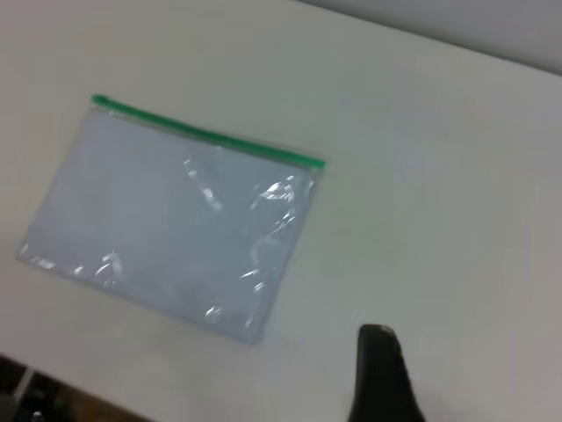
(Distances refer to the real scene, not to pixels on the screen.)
Q: If I drew a straight line from the point at (186, 377) to the point at (190, 99), how long would it be? Tell me briefly.
A: Roughly 35.1 centimetres.
Q: What is the depth value of the point at (417, 211)? Tell me briefly.
A: About 63.3 centimetres.
Q: Distance between the point at (430, 302) and the point at (100, 335) please
Tell me briefly.
A: They're about 38.1 centimetres apart.
Q: Find the depth of the point at (190, 99). Tell me briefly.
A: Around 70.7 centimetres.
Q: distance from camera to the point at (430, 302)? Tell me briefly.
A: Its depth is about 60.0 centimetres.
